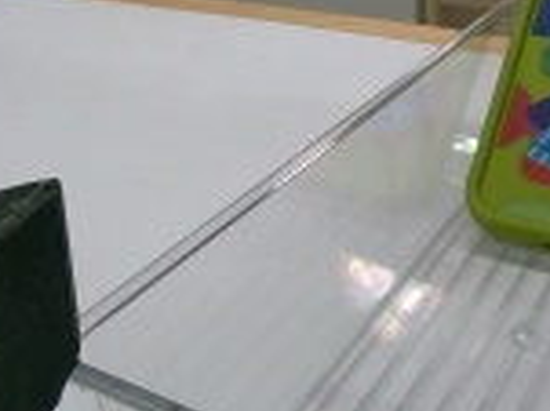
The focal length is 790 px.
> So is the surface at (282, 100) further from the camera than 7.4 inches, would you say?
yes
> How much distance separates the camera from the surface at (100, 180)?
about 14.0 inches
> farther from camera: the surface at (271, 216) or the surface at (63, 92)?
the surface at (63, 92)
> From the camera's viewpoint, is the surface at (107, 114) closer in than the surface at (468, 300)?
no
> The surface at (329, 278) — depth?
about 8.8 inches
